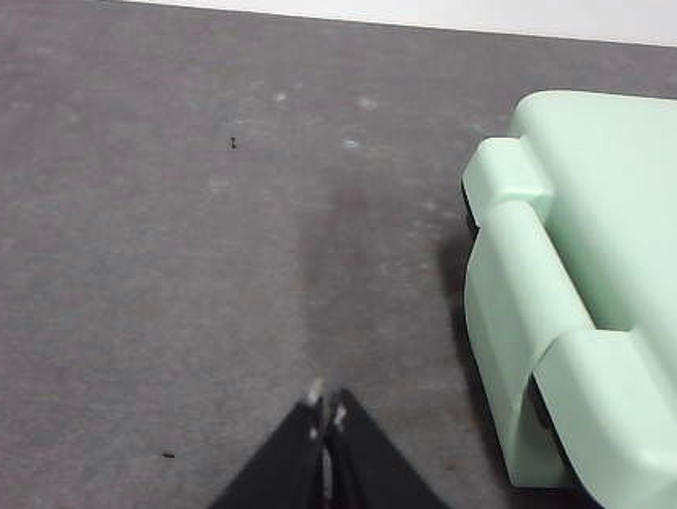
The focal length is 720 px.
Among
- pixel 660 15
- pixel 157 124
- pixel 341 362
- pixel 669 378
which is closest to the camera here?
pixel 669 378

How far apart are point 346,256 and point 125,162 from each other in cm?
14.9

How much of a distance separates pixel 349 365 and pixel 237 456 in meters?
0.064

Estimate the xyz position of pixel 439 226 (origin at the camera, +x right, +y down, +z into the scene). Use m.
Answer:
(0.054, -0.015, 0.393)

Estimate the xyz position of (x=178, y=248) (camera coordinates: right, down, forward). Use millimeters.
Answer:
(-77, -3, 350)

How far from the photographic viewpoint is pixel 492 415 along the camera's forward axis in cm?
26.7

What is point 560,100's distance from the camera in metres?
0.331

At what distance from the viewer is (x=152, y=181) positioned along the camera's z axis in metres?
0.401

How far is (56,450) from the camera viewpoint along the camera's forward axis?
246mm

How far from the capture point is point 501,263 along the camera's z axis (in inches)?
10.11

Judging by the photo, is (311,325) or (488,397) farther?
(311,325)

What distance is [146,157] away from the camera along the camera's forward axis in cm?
42.3

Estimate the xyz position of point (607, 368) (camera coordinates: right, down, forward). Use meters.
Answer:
(0.072, 0.031, 0.198)

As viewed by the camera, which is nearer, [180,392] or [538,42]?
[180,392]

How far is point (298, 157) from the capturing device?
0.443 meters

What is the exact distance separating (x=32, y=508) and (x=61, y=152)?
0.799ft

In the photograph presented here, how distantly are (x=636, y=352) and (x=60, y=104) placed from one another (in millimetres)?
394

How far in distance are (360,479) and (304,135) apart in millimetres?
396

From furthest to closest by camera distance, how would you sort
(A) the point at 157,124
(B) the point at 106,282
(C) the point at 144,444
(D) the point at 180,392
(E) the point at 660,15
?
1. (E) the point at 660,15
2. (A) the point at 157,124
3. (B) the point at 106,282
4. (D) the point at 180,392
5. (C) the point at 144,444

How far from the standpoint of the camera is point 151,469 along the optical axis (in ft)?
0.799

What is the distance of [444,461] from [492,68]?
431 mm

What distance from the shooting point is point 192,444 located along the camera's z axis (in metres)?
0.254

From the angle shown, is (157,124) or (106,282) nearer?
(106,282)
